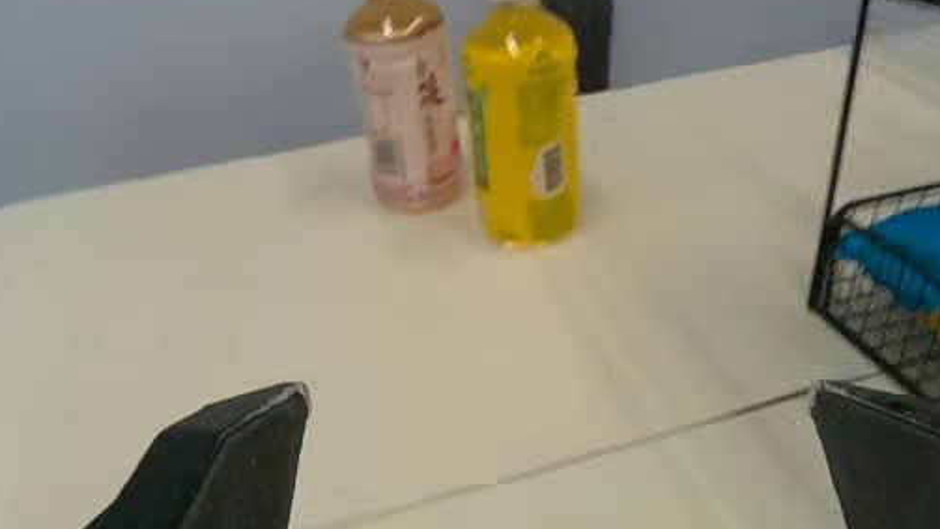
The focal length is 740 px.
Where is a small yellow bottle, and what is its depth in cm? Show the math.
Position in the image: (524, 101)
Edges: (467, 100), (575, 96)
Span in the image = sqrt((575 - 467)^2 + (100 - 96)^2) = 108 px
Actual span ≈ 5.7 cm
Depth = focal length * actual span / span in the image = 740 * 5.7 / 108 = 39.1 cm
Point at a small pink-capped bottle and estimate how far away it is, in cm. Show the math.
Position in the image: (398, 83)
Edges: (358, 86), (450, 69)
Span in the image = sqrt((450 - 358)^2 + (86 - 69)^2) = 94 px
Actual span ≈ 5.5 cm
Depth = focal length * actual span / span in the image = 740 * 5.5 / 94 = 43.3 cm
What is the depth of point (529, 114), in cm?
38.4
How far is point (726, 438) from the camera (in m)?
0.30
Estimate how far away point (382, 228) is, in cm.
47.0
